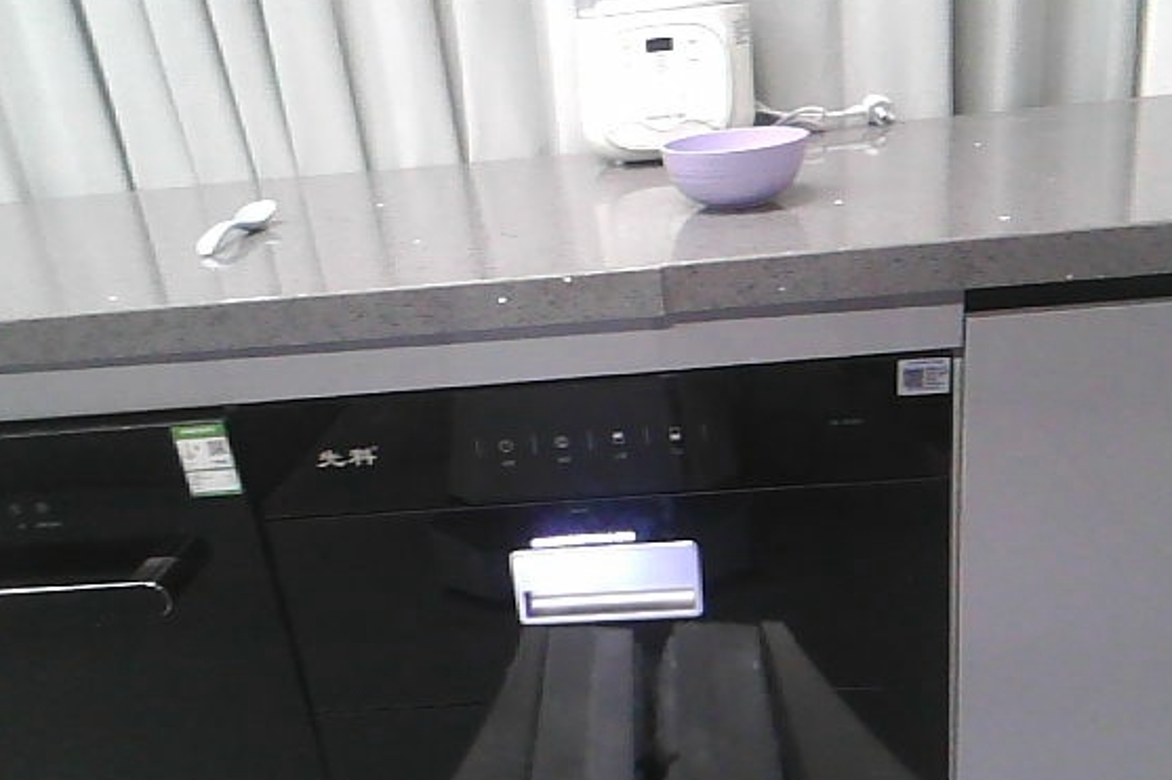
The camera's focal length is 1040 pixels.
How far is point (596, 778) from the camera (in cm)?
8.6
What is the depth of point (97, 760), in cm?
101.3
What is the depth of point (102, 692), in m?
0.98
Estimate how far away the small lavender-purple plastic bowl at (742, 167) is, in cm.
91.5
